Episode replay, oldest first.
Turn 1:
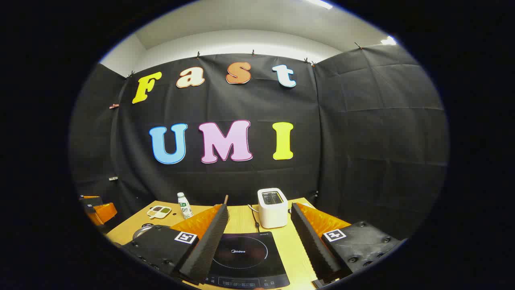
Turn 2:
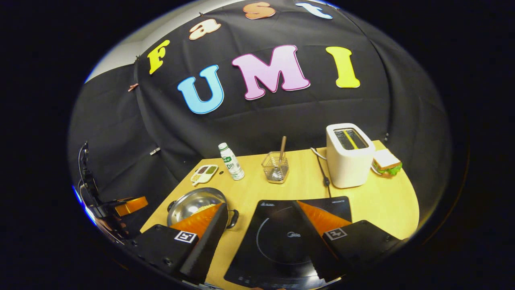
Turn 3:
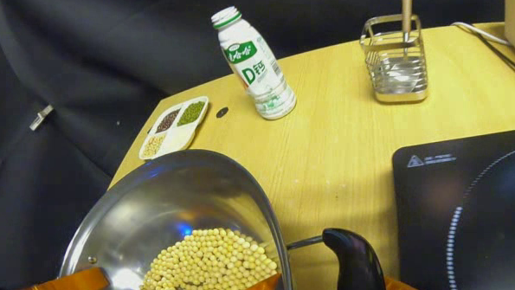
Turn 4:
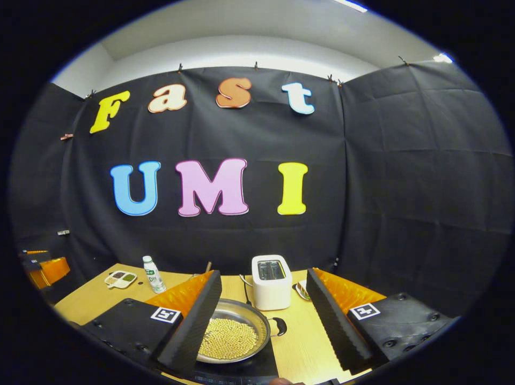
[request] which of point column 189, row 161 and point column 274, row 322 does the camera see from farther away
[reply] point column 189, row 161
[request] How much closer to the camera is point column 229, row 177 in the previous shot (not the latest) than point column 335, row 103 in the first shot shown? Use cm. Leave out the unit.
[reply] 69
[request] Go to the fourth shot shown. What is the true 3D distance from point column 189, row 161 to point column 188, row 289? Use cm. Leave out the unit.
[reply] 82
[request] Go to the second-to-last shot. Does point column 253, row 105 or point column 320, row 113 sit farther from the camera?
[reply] point column 253, row 105
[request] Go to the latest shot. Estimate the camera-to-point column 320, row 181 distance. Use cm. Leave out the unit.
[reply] 96
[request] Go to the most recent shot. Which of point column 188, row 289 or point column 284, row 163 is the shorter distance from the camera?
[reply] point column 188, row 289
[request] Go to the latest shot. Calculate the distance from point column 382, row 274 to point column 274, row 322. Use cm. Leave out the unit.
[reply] 66
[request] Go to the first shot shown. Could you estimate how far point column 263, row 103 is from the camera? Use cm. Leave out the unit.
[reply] 94
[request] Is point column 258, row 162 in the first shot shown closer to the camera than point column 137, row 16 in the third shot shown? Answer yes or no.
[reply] No
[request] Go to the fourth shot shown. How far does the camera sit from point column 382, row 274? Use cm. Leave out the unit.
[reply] 63
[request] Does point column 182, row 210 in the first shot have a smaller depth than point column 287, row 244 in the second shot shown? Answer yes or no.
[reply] No
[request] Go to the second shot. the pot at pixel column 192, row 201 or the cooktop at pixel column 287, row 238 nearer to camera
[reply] cooktop
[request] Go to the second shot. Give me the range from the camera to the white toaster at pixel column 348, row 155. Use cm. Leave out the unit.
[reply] 28
